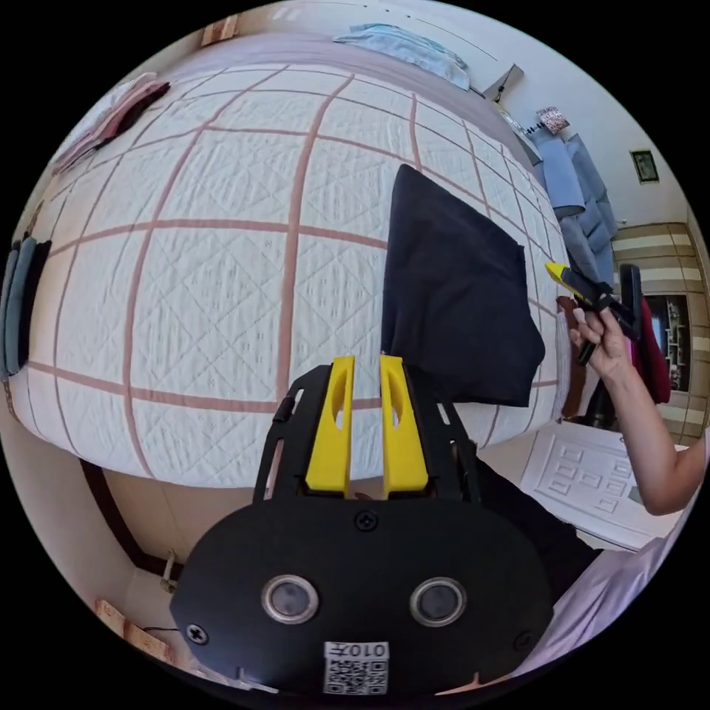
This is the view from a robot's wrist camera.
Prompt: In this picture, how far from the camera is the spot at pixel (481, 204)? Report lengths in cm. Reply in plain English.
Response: The depth is 27.4 centimeters.

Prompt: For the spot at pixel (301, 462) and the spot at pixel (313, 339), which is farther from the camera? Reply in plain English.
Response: The spot at pixel (313, 339) is further away.

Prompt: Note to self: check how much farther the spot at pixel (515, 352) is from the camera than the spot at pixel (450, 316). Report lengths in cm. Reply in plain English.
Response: The spot at pixel (515, 352) is 4.1 centimeters farther back.

